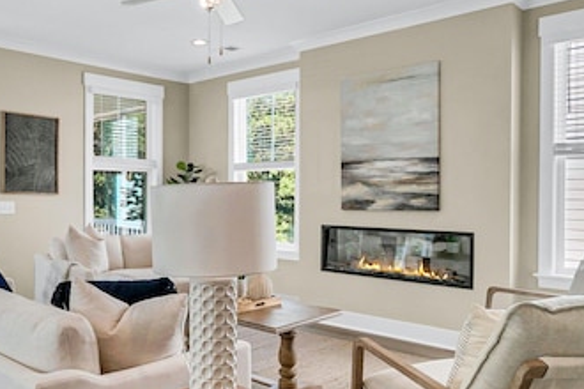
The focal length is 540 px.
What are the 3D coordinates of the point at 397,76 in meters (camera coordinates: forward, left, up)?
(4.80, -0.84, 0.98)

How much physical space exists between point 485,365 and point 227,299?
2.62ft

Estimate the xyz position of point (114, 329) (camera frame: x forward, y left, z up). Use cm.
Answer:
(176, 61, -46)

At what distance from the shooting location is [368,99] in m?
4.96

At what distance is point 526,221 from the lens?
444cm

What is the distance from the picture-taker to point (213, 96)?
21.0ft

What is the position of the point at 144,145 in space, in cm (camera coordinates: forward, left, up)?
(621, 175, 57)

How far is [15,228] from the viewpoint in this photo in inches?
191

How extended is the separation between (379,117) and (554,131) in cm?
129

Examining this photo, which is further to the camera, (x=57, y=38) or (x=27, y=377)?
(x=57, y=38)

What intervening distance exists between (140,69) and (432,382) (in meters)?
5.14

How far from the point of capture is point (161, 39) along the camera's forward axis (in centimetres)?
509

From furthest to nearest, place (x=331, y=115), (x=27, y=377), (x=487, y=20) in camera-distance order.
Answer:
1. (x=331, y=115)
2. (x=487, y=20)
3. (x=27, y=377)

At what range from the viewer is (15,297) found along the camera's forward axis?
1823mm

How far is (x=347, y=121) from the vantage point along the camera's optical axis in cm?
506

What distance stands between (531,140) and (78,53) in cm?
418

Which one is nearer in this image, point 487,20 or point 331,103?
point 487,20

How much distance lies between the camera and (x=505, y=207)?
4.32 m

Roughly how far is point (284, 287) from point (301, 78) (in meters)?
2.10

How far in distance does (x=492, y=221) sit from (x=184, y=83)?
3921mm

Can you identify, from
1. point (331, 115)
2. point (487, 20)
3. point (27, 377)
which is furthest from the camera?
point (331, 115)

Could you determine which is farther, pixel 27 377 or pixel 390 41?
pixel 390 41

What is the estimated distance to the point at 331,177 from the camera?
5.19m
